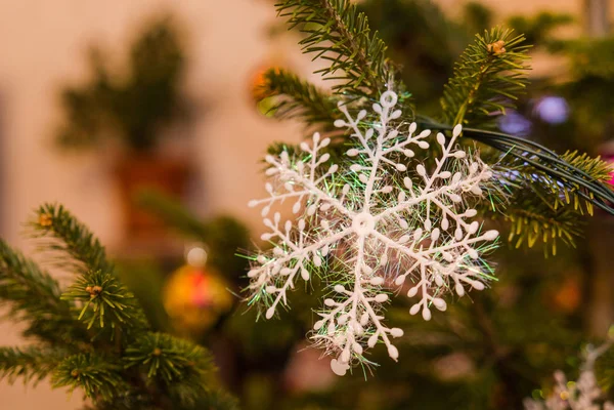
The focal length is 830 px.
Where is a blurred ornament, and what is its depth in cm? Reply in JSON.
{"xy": [195, 293], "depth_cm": 62.8}
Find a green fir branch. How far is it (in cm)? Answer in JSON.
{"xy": [486, 79], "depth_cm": 40.5}
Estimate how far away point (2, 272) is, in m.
0.445
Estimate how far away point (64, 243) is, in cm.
44.4
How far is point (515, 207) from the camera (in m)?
0.412
